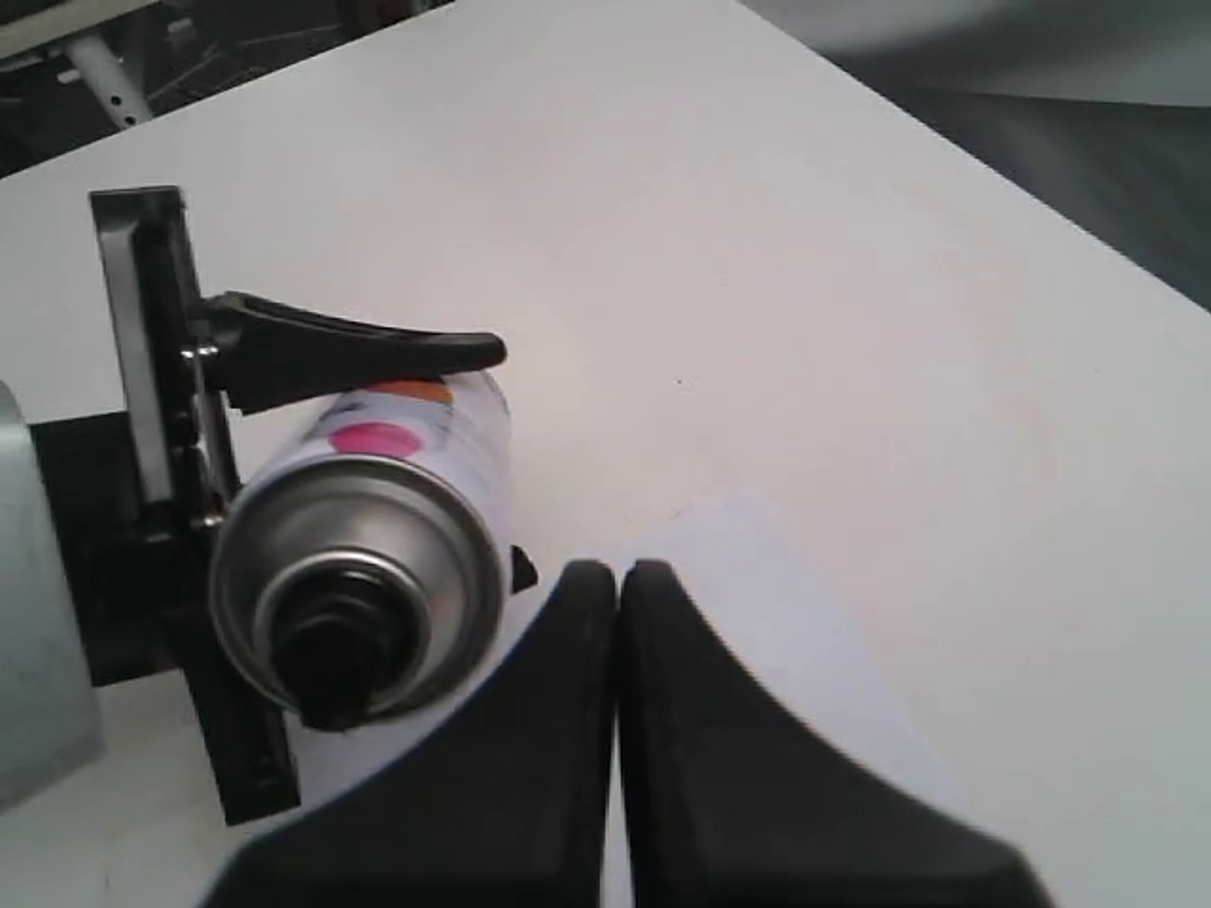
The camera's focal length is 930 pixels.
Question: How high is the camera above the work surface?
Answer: 306 millimeters.

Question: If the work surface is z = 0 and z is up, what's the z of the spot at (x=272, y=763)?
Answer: 80 millimeters.

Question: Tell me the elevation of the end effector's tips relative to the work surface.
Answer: 197 millimeters.

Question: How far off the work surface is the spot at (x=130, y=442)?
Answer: 165 millimeters.

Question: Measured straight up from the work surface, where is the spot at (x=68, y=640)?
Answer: 179 millimeters.

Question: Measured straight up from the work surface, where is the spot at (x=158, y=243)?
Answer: 190 millimeters.

